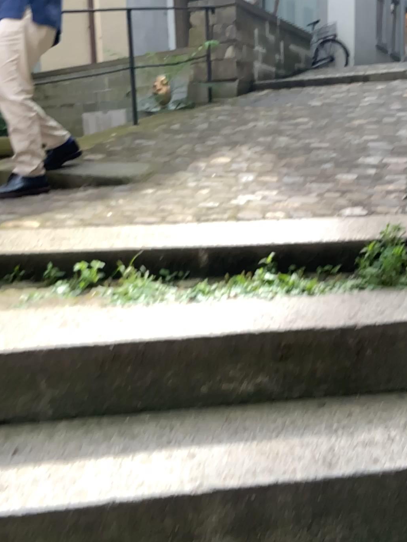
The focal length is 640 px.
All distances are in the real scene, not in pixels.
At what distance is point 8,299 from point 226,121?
2.91m

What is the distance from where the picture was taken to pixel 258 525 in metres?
1.10

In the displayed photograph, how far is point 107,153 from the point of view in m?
3.69

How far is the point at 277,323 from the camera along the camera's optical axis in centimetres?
141

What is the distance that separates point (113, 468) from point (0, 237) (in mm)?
1074

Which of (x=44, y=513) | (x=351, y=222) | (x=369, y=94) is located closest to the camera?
(x=44, y=513)

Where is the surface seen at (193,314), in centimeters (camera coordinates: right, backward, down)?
(-2, -144, 10)

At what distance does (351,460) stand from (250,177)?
1.72 meters

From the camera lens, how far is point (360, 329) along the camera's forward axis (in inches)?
56.1

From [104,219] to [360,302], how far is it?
3.10 feet

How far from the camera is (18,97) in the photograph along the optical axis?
9.85 ft

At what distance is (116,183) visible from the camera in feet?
9.40

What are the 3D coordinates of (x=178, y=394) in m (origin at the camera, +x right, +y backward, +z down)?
(-0.05, -1.40, 0.27)

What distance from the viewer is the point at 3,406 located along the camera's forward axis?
4.43 ft

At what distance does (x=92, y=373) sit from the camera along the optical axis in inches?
53.6

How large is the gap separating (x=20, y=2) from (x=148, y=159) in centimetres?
94

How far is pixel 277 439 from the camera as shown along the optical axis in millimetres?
1192

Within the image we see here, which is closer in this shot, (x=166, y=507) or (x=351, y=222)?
(x=166, y=507)

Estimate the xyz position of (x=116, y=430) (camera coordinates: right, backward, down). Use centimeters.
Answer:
(-17, -126, 32)

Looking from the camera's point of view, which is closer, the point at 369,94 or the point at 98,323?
the point at 98,323

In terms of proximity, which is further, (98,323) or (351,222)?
(351,222)

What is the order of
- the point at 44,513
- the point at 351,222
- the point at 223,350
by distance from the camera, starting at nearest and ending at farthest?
1. the point at 44,513
2. the point at 223,350
3. the point at 351,222

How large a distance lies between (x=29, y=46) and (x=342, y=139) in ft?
5.27
